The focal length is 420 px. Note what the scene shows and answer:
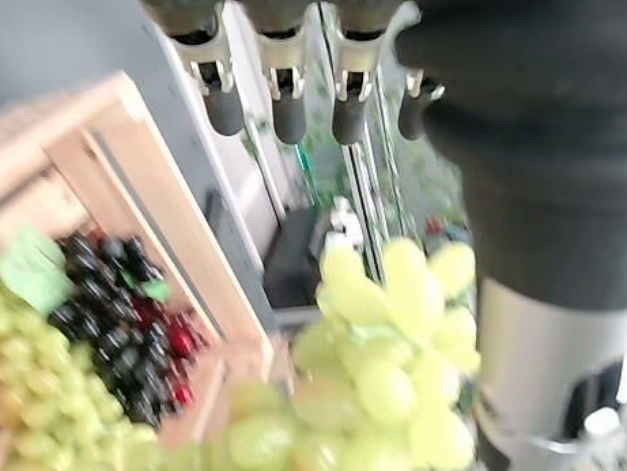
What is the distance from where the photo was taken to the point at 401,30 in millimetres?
68

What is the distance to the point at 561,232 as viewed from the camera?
61 mm

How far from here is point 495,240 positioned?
7.0 centimetres

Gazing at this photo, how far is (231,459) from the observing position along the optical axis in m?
0.137

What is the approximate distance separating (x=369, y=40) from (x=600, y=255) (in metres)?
0.120

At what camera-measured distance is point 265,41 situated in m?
0.148

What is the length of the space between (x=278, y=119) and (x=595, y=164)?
0.149 meters

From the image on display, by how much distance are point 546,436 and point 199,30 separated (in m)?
0.128

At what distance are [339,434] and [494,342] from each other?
0.057 meters

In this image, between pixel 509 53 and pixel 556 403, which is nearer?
pixel 509 53

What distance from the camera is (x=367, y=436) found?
11.4 cm

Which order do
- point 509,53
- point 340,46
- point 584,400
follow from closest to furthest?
point 509,53 → point 584,400 → point 340,46

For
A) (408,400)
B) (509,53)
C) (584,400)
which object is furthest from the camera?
(408,400)

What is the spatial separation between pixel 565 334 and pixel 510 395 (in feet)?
0.066

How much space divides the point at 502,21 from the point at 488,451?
0.091 m

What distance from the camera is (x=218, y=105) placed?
165 mm

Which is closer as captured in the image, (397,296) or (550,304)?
(550,304)

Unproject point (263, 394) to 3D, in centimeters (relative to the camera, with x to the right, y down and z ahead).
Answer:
(-1.7, 5.4, 14.2)

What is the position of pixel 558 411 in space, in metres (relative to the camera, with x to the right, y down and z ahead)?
(0.046, 0.033, 0.076)

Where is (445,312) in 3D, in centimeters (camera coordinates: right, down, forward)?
(4.8, 2.8, 15.0)

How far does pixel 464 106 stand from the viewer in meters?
0.063

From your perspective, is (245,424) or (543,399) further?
(245,424)

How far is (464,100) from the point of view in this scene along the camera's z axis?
0.062 m
